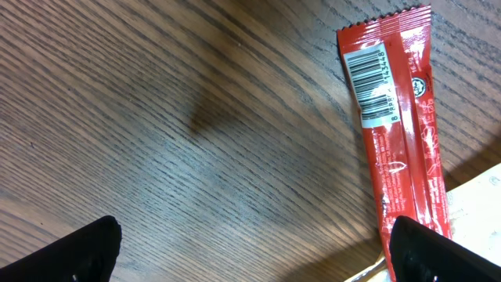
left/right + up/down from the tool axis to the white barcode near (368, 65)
Roughly 49 mm right and 55 mm up.
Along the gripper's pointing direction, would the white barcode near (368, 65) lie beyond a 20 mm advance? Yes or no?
yes
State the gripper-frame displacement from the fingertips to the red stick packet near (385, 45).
Move the gripper 54 mm right, 62 mm up and 36 mm forward.
